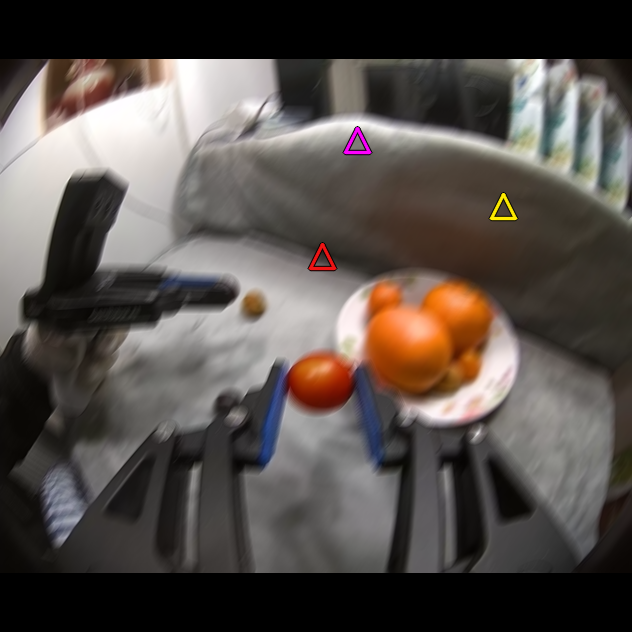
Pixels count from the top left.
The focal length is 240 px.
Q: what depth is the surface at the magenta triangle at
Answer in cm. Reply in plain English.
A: From the lens, the surface at the magenta triangle is about 20.8 centimeters away.
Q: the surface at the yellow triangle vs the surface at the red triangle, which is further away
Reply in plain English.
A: Between the surface at the yellow triangle and the surface at the red triangle, the one lying at greater depth is the surface at the red triangle.
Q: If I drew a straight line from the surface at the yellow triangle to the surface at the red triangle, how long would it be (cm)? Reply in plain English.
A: The estimated distance from the surface at the red triangle to the surface at the yellow triangle is 25.8 centimeters.
